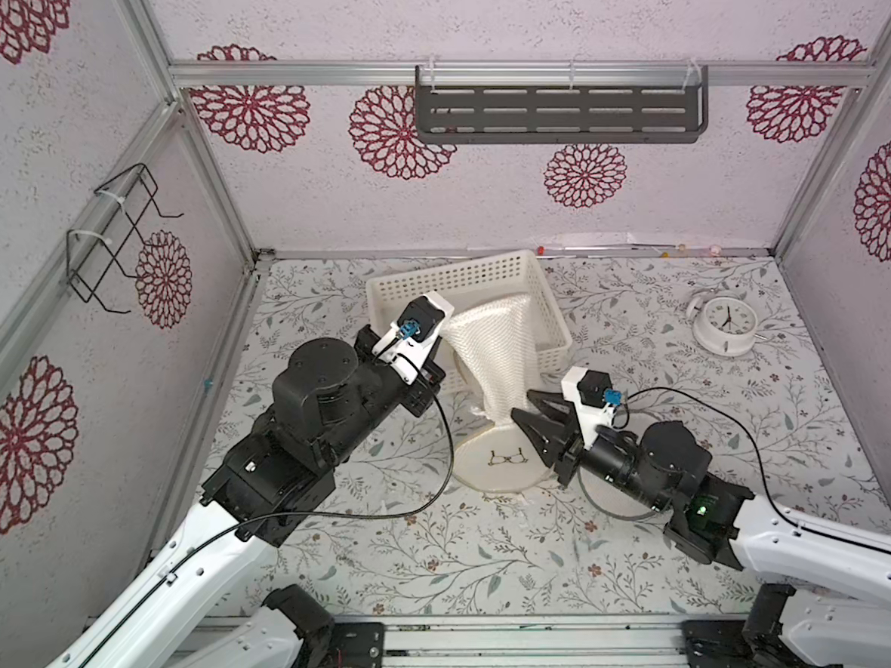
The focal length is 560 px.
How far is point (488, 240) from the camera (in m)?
1.26
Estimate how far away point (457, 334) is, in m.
0.60
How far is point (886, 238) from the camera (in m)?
0.96
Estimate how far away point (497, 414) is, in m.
0.69
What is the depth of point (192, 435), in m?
1.01
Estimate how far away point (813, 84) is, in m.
1.00
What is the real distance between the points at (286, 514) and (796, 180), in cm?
113.9
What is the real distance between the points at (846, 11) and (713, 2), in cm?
21.9
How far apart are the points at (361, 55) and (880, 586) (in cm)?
97.8
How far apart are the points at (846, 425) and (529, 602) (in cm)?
63.1
